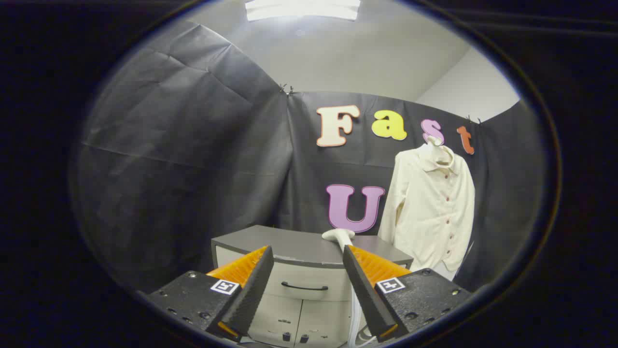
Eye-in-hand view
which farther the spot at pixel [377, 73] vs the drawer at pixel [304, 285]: The spot at pixel [377, 73].
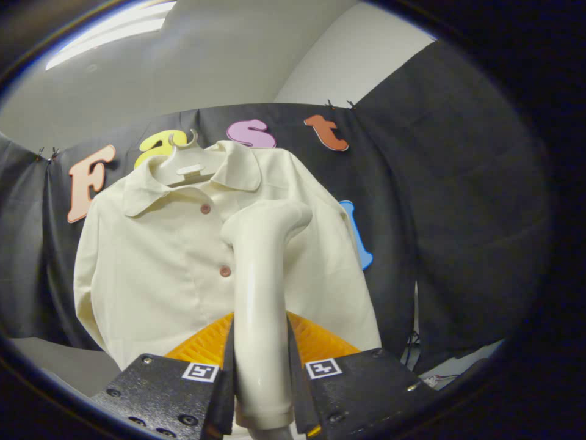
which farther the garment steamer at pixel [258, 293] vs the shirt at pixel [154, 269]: The shirt.
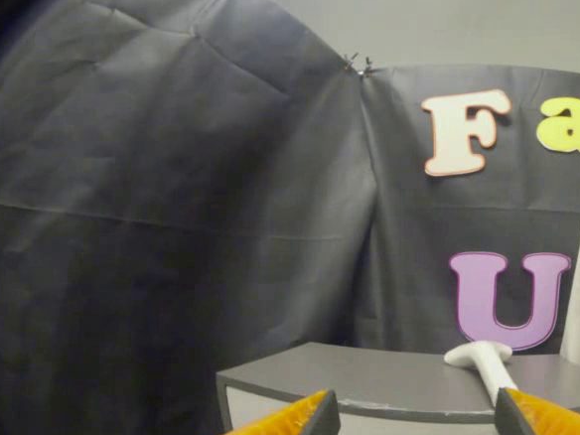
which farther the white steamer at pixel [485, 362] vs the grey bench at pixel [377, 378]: The grey bench.
